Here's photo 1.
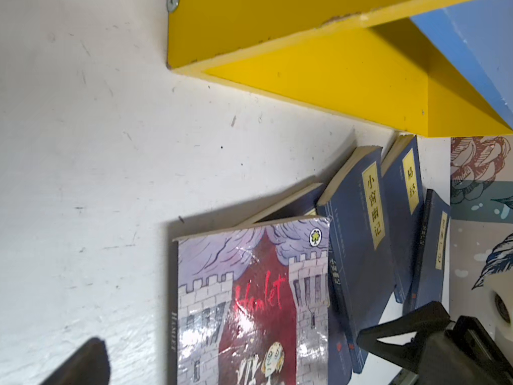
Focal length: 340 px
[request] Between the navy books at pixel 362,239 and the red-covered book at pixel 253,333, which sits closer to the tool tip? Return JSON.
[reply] {"answer": "red-covered book"}
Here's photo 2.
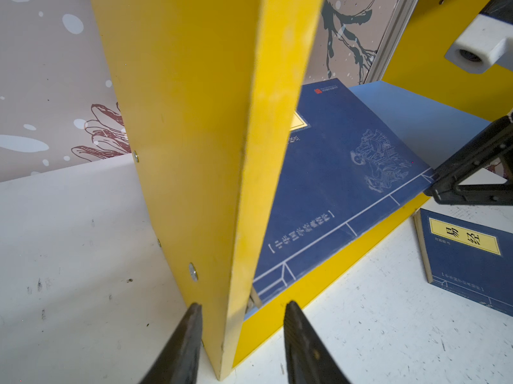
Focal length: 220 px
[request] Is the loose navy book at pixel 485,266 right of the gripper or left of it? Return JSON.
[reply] {"answer": "right"}
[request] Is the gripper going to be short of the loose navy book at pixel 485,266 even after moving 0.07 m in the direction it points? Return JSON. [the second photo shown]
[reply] {"answer": true}
